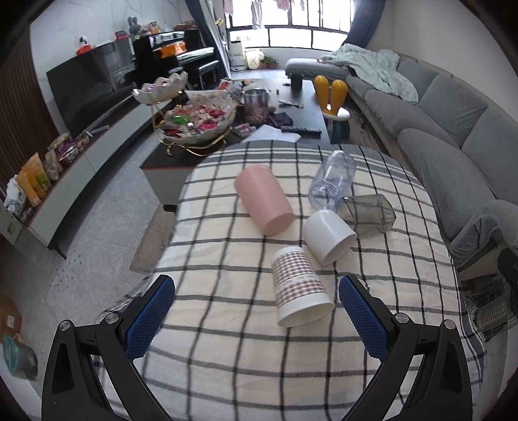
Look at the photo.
What's the z-distance of the pink cup @ (256, 185) from the camera?
317 millimeters
Measure longest side of the pink cup @ (256, 185).
122 millimeters
Set the gripper width for the pink cup @ (256, 185): how wide is it?
65 millimeters
Which object has the greater depth, the houndstooth paper cup @ (303, 299) or the white cup @ (326, 233)?
The white cup
